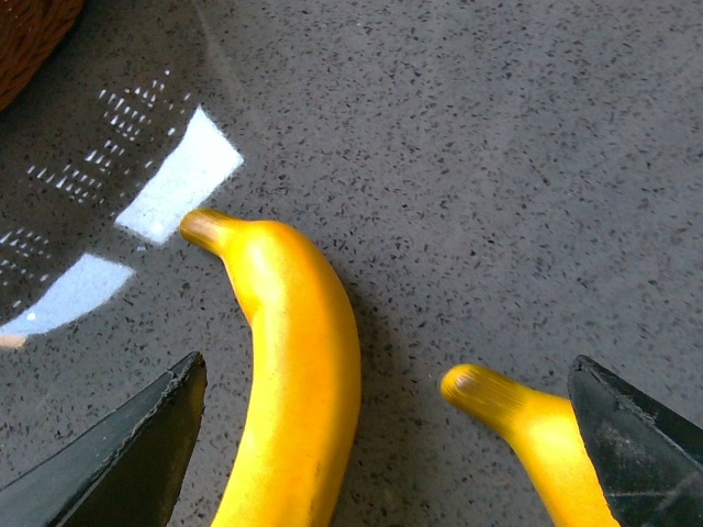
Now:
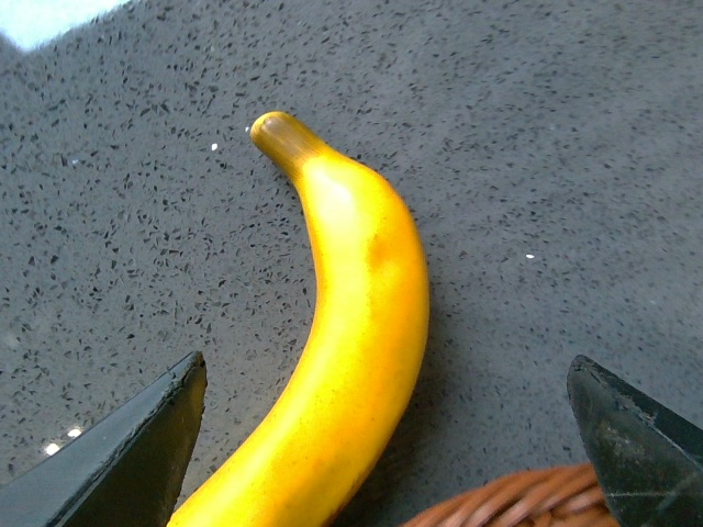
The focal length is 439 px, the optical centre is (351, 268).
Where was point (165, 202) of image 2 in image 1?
[373, 477]
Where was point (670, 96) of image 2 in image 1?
out of view
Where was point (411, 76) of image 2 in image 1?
[577, 272]
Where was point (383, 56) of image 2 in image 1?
[541, 262]
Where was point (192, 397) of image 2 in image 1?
on the gripper
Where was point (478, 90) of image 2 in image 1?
[656, 262]
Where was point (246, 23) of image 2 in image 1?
[400, 277]
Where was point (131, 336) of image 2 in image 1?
out of view
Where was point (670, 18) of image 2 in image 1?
out of view
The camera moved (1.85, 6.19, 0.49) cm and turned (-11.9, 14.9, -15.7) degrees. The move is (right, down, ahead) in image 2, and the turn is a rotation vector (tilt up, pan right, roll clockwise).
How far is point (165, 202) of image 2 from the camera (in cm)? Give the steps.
Match in image 1: (373, 477)
Lens distortion: small
With the camera's turn undone = (373, 477) rotated by (11.9, -14.9, 15.7) degrees = (217, 363)
Disparity in y = 363 - 202 = 161 px
Pixels from centre = 363 - 268 = 95 px
Depth = (focal length · move down - pixels from centre · move ahead) / disparity = (439 · 6.19 - 95 · 0.49) / 161 = (2717.41 - 46.55) / 161 = 2670.86 / 161 = 16.6 cm
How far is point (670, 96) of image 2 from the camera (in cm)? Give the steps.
Match in image 1: out of view, so can't triangulate
Depth ≈ 19.9 cm
